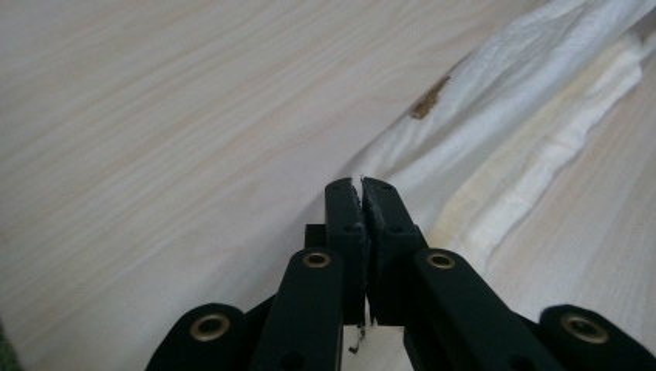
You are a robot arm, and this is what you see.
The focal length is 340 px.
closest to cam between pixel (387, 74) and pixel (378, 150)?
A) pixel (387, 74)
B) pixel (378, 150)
B
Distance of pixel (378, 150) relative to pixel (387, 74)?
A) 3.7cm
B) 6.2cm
B
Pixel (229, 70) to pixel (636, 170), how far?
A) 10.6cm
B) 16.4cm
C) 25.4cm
C
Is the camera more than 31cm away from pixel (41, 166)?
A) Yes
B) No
B
